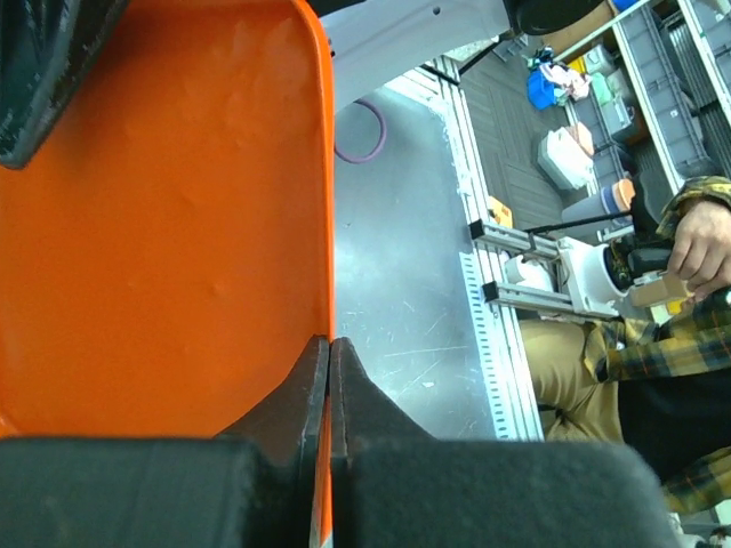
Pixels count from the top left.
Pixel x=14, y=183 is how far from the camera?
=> approx. 0.173m
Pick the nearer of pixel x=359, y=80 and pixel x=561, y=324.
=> pixel x=359, y=80
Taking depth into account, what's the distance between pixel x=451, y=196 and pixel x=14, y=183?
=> approx. 0.758m
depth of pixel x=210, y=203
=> approx. 0.157m
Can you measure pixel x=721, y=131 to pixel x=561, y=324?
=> approx. 3.762m
